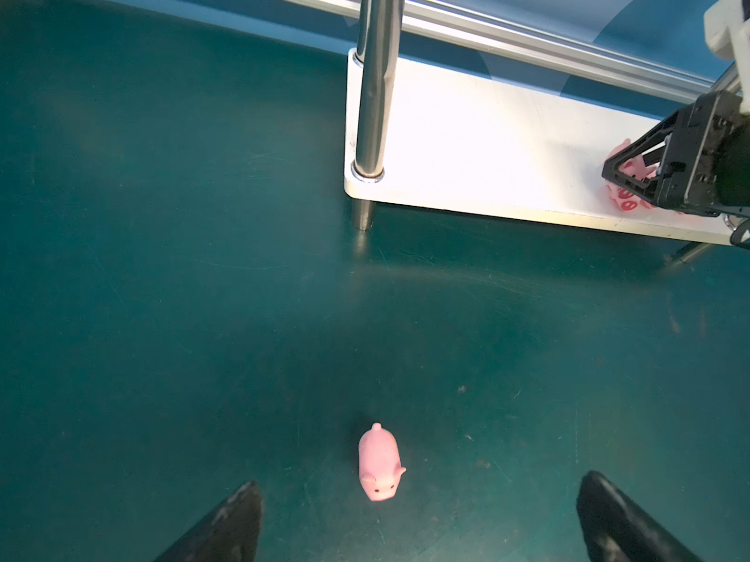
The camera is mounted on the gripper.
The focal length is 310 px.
- Straight-line distance, the metal post at (370, 157) to the pink pig at (382, 469)?
- 225 millimetres
- Looking at the pink pig at (382, 469), how wide is it?
- 29 millimetres
- Tell me the distance from the viewpoint to the pink pig at (382, 469).
- 224 millimetres
